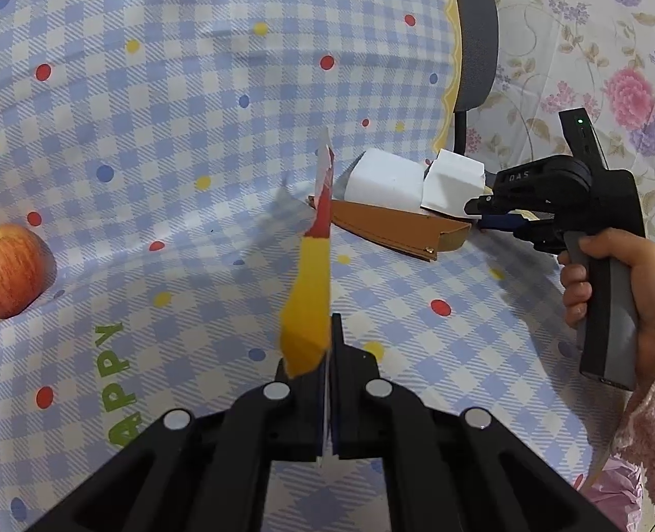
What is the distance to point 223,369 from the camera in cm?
14.9

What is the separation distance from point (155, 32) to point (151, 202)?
0.464 feet

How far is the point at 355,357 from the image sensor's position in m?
0.096

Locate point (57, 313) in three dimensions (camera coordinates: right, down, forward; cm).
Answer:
(-19.4, 3.7, 16.3)

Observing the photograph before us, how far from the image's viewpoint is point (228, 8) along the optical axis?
18.0cm

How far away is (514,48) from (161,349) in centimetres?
64.7

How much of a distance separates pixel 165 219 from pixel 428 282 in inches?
8.96

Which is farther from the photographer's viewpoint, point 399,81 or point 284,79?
point 399,81

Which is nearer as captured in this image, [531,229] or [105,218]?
[105,218]

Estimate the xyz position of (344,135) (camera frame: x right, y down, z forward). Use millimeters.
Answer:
(19, -143, 324)

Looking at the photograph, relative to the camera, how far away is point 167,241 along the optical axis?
25.8cm

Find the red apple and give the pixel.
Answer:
(3, 271)

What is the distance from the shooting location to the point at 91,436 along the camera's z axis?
11.1 centimetres

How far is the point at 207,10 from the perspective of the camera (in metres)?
0.171

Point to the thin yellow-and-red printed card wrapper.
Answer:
(313, 286)

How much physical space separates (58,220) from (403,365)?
0.284m

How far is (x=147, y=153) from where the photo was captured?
20.8cm

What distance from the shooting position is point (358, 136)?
33.4cm

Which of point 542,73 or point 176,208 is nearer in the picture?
point 176,208
